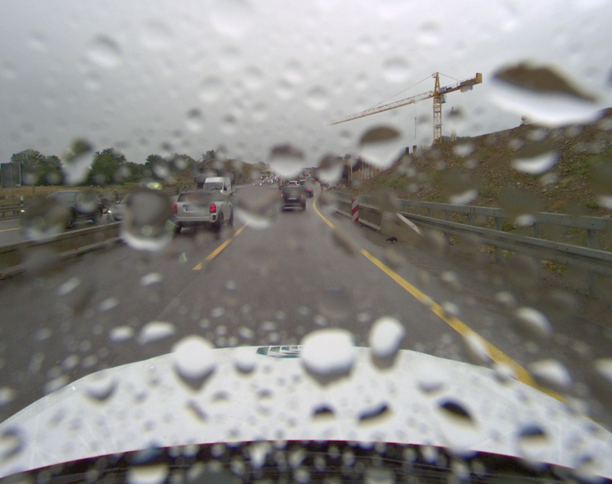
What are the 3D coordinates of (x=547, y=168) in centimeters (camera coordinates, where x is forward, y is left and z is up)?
(1725, -988, 304)

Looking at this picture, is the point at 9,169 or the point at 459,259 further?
the point at 9,169

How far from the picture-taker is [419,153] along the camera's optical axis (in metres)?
41.3

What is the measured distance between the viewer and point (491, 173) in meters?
21.6

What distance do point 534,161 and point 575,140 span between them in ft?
5.85

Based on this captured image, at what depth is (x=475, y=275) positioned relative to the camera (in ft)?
24.8

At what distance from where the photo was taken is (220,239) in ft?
46.1

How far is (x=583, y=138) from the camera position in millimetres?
18069

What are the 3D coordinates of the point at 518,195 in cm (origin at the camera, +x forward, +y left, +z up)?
(1663, -829, 187)

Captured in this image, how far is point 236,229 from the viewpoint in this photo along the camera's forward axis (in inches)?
558

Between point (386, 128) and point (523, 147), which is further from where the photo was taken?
point (523, 147)

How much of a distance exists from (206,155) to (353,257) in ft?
23.1

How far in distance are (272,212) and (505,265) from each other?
1866cm

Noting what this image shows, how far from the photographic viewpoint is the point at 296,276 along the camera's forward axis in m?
7.33

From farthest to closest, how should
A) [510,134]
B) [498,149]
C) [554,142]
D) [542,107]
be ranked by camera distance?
[542,107]
[510,134]
[498,149]
[554,142]

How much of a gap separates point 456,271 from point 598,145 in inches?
505

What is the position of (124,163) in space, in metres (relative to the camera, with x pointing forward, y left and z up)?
(17.28, 7.96, 3.40)

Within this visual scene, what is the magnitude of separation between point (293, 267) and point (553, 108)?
28.5m

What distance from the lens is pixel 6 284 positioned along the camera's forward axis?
7249 millimetres

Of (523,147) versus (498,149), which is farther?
(498,149)

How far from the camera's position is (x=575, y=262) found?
6.09m

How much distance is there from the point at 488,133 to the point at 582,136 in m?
12.3

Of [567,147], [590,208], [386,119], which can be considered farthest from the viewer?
[567,147]
